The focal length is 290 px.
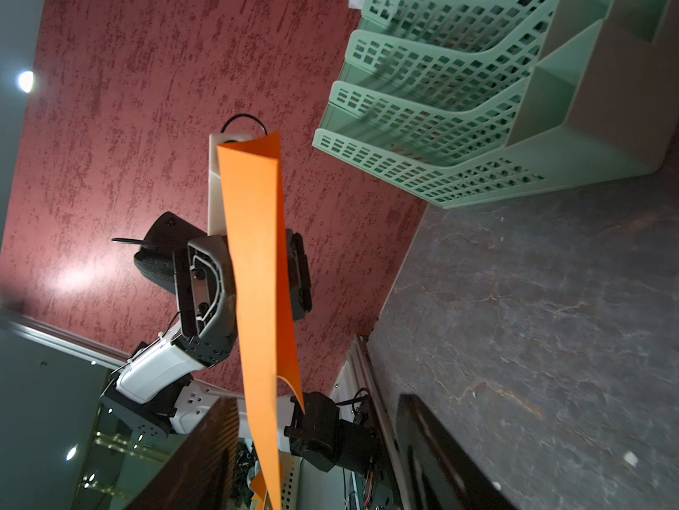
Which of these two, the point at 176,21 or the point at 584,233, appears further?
the point at 176,21

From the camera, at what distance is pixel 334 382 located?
2.710 ft

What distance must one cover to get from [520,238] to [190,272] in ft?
1.196

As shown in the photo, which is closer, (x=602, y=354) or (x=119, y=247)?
(x=602, y=354)

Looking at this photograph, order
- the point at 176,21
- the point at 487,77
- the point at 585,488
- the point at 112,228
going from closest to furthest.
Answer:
the point at 585,488 → the point at 487,77 → the point at 176,21 → the point at 112,228

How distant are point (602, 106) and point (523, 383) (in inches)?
9.06

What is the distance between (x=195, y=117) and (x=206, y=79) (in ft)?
0.270

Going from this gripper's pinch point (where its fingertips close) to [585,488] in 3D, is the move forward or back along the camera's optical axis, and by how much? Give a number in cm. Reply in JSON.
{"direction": "forward", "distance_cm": 12.9}

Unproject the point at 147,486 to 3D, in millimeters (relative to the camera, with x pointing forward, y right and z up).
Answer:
(58, -41, -46)

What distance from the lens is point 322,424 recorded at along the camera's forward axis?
1.507 ft

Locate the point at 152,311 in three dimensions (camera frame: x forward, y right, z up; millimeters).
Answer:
(721, -503, -141)

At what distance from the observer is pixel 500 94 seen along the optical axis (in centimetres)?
33.9

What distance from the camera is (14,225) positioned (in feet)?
2.083

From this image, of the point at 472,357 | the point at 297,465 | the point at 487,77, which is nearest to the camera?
the point at 472,357

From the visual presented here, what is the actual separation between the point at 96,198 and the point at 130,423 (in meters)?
0.514

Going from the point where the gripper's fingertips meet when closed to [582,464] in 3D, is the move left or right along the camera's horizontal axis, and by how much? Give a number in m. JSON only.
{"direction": "right", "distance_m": 0.185}

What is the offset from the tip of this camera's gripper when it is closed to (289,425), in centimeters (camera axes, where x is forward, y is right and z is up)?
(35.7, -7.3, -20.3)

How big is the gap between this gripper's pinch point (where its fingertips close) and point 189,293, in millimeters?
153

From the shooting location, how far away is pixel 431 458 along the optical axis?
74 mm

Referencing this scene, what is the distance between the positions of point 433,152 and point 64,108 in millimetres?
820

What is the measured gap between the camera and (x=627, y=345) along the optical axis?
0.231 metres

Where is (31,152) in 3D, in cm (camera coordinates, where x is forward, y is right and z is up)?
(60.5, -73.3, 22.7)

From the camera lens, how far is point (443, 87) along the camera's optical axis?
503 mm

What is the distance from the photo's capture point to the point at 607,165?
0.265m

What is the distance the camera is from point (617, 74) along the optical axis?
0.782 ft

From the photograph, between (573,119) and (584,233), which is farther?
(584,233)

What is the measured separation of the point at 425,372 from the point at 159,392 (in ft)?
1.345
